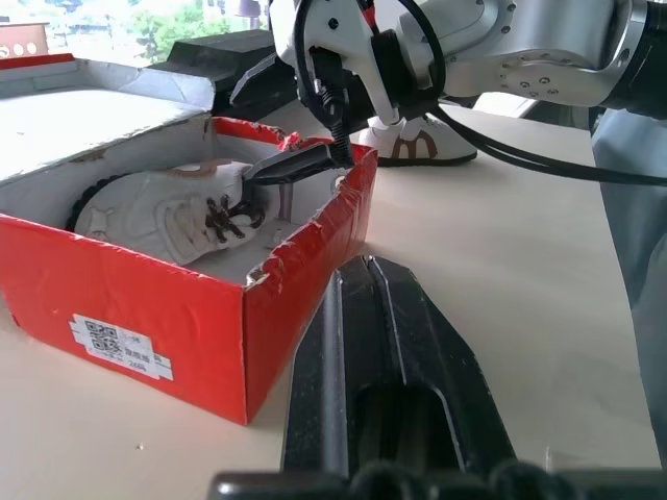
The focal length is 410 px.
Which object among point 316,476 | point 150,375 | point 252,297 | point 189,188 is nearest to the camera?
point 316,476

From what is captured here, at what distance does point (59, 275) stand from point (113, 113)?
0.136m

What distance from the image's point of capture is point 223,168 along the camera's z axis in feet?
0.781

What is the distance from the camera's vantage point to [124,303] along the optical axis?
0.484 ft

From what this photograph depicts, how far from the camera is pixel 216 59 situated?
1.747 feet

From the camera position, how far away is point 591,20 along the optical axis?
20.4cm

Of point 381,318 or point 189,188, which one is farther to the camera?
point 189,188

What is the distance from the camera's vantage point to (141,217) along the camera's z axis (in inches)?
7.89

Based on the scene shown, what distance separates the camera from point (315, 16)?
0.594 feet

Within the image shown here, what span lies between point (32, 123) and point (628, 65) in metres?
0.318

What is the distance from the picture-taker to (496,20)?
0.701ft

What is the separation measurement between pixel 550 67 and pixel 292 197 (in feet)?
0.541

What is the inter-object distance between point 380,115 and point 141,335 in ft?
0.524

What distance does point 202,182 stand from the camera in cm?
22.4

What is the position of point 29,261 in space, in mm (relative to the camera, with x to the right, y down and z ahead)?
(-114, 3, 152)

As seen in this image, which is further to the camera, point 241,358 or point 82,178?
point 82,178

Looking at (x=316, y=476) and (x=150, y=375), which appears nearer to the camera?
(x=316, y=476)

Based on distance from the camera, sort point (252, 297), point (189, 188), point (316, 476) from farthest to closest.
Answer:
point (189, 188) → point (252, 297) → point (316, 476)

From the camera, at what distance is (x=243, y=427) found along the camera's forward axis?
0.540ft

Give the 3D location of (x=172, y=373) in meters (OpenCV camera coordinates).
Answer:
(-0.064, 0.048, 0.162)

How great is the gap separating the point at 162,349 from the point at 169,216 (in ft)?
0.260

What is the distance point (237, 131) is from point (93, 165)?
9.6cm

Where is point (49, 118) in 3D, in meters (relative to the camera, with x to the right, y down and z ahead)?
(-0.161, -0.077, 0.230)
